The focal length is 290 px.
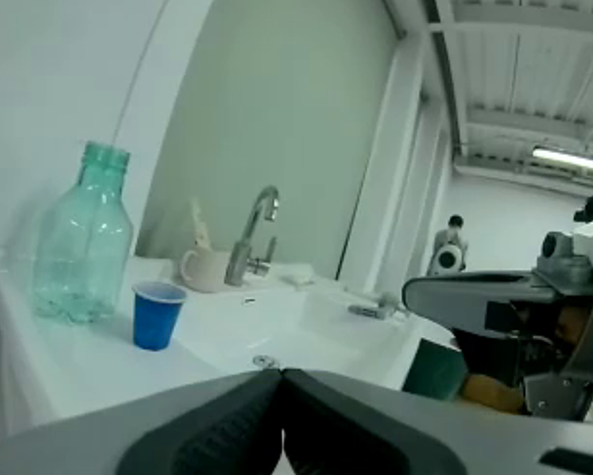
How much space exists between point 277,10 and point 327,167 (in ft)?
2.40

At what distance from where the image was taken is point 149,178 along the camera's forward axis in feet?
1.69

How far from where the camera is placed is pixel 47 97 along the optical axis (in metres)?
0.33

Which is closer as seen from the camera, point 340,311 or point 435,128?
point 340,311

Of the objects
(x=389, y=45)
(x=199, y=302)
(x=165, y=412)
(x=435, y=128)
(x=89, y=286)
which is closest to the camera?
(x=165, y=412)

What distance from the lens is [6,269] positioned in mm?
308

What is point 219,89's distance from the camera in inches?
28.89

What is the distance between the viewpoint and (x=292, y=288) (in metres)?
0.88

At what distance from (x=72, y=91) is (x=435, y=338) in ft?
5.15

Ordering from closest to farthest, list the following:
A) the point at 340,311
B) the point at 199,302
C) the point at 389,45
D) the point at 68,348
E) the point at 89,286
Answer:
the point at 68,348 < the point at 89,286 < the point at 199,302 < the point at 340,311 < the point at 389,45

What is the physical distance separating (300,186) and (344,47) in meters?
0.77

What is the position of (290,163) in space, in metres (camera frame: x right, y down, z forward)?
(-0.021, -0.291, 1.116)

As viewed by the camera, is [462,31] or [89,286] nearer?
[89,286]

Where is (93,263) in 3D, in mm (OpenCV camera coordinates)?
(-265, 36, 332)

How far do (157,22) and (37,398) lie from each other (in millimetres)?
600

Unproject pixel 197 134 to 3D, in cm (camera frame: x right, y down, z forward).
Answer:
(-25.7, -27.2, 71.2)

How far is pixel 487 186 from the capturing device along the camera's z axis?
12.963ft

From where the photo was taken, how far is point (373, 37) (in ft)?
5.09

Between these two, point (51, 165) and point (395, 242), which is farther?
point (395, 242)

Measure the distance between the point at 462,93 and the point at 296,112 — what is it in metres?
2.62

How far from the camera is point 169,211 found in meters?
0.69

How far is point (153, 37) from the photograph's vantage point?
0.43m

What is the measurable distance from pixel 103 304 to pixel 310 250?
1130 millimetres
